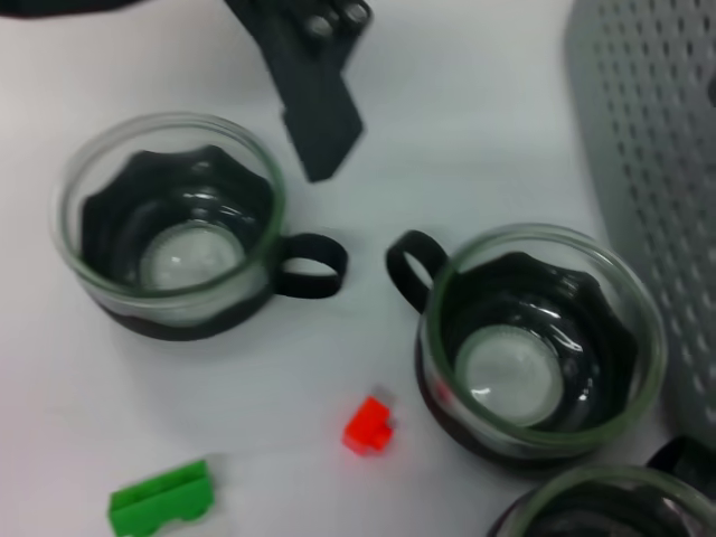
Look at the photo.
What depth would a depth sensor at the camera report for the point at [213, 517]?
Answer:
8.8 in
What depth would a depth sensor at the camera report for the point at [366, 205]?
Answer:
11.3 in
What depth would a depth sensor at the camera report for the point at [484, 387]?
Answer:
9.9 in
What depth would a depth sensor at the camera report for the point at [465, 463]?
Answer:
9.4 in
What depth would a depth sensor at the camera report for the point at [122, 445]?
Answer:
9.2 in
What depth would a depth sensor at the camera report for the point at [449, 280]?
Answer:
8.9 in
